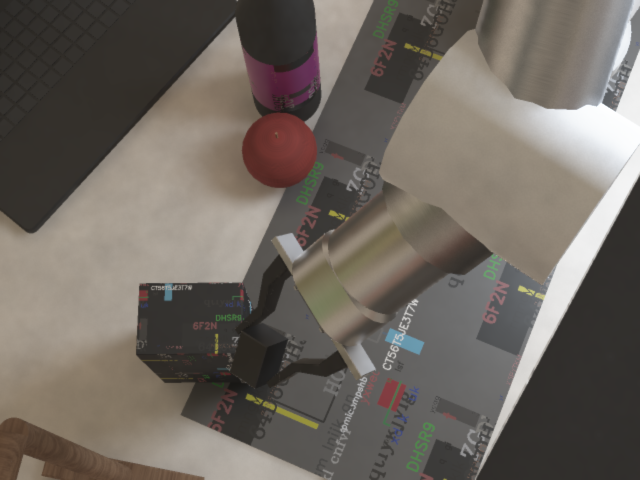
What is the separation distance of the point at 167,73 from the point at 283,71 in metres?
0.195

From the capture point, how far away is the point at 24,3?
48.15 inches

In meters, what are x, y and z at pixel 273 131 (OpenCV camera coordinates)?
(-0.048, -0.111, 1.099)

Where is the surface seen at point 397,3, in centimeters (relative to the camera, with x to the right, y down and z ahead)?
(8.8, -26.9, 121.9)

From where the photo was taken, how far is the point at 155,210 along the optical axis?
1.158 metres

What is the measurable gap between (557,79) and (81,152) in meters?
0.690

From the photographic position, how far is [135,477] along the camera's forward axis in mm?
1063

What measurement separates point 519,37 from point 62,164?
686 millimetres

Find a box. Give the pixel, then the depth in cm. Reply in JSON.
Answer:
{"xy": [190, 329], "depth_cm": 96.1}

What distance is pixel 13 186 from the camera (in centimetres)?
115.9

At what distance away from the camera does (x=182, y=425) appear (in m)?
1.089

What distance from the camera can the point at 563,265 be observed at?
112.4 centimetres

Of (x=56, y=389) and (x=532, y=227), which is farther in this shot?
(x=56, y=389)

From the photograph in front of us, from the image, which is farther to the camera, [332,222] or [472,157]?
[332,222]

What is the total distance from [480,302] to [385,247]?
462 millimetres

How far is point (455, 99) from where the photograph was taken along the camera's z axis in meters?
0.606

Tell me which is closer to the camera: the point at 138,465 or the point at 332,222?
the point at 138,465

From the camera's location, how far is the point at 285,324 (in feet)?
3.654
